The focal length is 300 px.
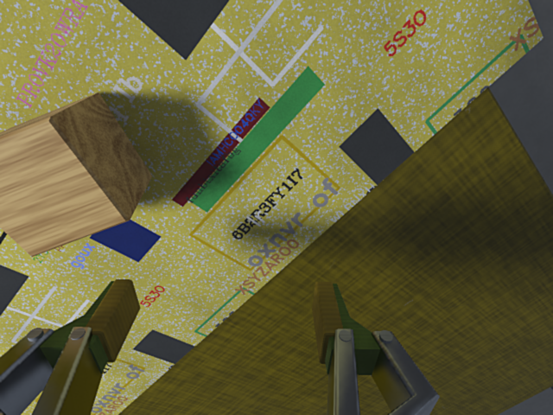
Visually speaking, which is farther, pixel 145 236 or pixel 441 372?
pixel 441 372

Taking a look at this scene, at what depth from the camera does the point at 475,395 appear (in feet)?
1.226

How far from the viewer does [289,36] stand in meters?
0.139

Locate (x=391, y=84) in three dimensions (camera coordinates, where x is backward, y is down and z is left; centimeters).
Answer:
(-15.7, -6.5, -6.1)

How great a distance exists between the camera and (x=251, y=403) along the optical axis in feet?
1.012

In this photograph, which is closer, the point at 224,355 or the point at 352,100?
the point at 352,100

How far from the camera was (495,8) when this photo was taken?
0.476 ft

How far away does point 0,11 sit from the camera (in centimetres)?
12.1

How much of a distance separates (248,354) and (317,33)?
0.251 m

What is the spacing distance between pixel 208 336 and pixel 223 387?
0.260ft

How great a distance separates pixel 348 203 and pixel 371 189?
1.7 centimetres

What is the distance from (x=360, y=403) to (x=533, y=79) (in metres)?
1.037

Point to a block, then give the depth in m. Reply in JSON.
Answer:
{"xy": [67, 175], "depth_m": 0.112}

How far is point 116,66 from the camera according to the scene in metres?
0.136

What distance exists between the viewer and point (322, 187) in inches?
7.24

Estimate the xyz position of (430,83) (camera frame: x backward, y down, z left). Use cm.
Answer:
(-16.0, -6.7, -8.3)

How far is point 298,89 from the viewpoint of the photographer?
15.2 centimetres

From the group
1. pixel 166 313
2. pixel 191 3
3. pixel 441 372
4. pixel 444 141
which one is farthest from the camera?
pixel 441 372
